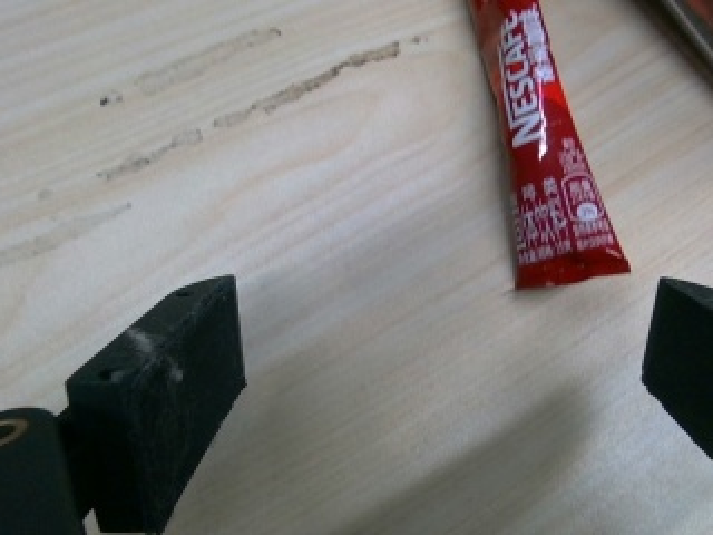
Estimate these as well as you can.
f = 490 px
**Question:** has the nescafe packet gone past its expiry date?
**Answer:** i can't tell from this photo whether it's expired.

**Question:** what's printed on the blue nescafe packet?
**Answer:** the packet is red, not blue; it says nescafe

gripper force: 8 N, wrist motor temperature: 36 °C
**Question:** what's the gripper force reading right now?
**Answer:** 8 N

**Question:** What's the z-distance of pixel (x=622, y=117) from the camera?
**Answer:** 0.137 metres

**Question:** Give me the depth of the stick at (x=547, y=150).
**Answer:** 0.114 metres

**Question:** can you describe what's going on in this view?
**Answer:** a slim red nescafe packet is lying on a pale wood-grain surface with some dark scuff marks on it. two black gripper fingers show at the left and right edges, and nothing is between them. part of another object with a shiny edge peeks in at the top right corner.

